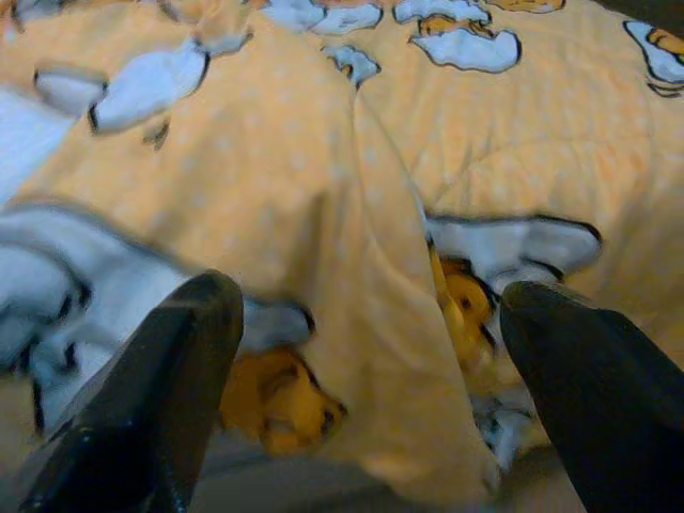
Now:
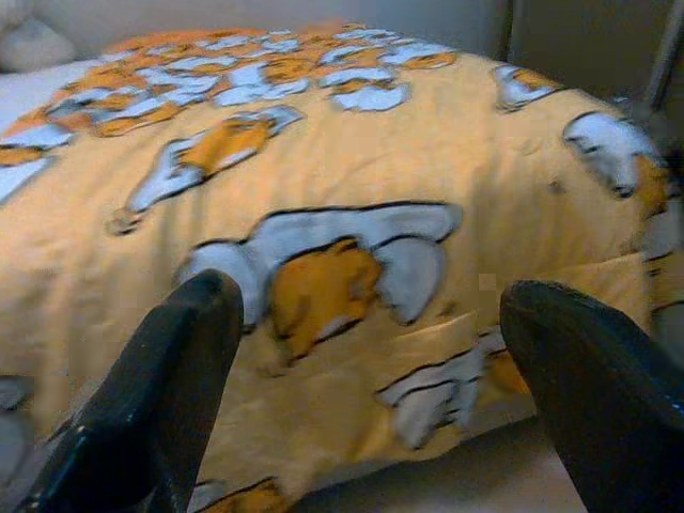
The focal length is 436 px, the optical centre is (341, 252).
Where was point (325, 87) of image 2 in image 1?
[402, 22]
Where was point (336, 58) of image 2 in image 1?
out of view
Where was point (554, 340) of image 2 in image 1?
on the gripper
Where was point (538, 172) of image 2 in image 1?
out of view
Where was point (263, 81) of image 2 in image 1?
[312, 2]
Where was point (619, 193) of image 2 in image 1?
out of view
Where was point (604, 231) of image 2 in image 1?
out of view
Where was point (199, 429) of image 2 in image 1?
on the gripper
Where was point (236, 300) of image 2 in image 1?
on the gripper
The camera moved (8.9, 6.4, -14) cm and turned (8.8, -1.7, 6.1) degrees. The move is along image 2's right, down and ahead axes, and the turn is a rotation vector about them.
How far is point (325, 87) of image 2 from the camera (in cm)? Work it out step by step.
In image 1: (402, 22)
Lens distortion: small
Without the rotation = (402, 22) rotated by (-8.8, 1.7, -6.1) degrees = (391, 96)
Parallax in x = 391 - 325 = 66 px
Pixels from centre = 391 - 341 = 50 px
Depth = (focal length * move right - pixels from centre * move ahead) / parallax = (436 * 8.9 - 50 * (-14)) / 66 = (3880.4 - (-700)) / 66 = 4580.4 / 66 = 69.4 cm
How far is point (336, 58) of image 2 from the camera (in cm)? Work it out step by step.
In image 1: out of view, so can't triangulate
Estimated depth ~ 90.0 cm
